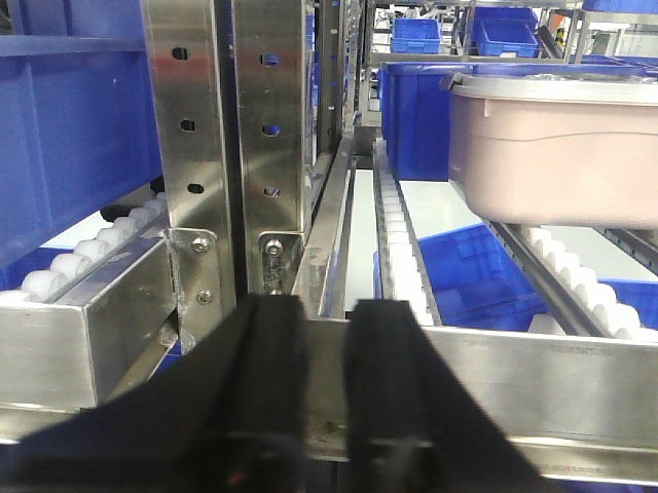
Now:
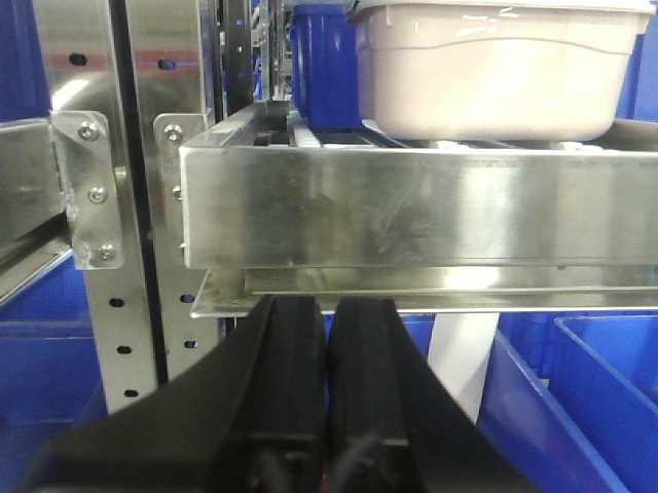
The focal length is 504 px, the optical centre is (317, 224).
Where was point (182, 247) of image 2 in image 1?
hidden
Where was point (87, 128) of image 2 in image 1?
[199, 244]
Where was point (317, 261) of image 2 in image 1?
hidden
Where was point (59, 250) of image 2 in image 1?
[169, 340]
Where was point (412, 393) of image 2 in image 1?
on the gripper
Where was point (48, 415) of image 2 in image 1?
hidden
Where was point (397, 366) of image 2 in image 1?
on the gripper
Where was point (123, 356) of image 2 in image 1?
hidden
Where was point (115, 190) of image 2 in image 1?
[220, 292]
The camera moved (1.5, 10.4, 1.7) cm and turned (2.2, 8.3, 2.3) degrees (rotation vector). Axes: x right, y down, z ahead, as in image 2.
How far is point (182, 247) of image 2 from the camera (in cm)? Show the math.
Match in image 1: hidden, so can't triangulate
Estimated depth ~ 41.3 cm
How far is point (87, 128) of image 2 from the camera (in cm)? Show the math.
Match in image 1: (199, 244)
Lens distortion: small
Without the rotation = (199, 244) rotated by (-2.2, -8.3, -2.3) degrees = (120, 271)
Disparity in y = 271 - 128 = 143 px
Pixels from centre = 271 - 224 = 47 px
Depth = (focal length * move down - pixels from centre * move ahead) / disparity = (504 * 10.4 - 47 * 1.7) / 143 = (5241.6 - 79.9) / 143 = 5161.7 / 143 = 36.1 cm
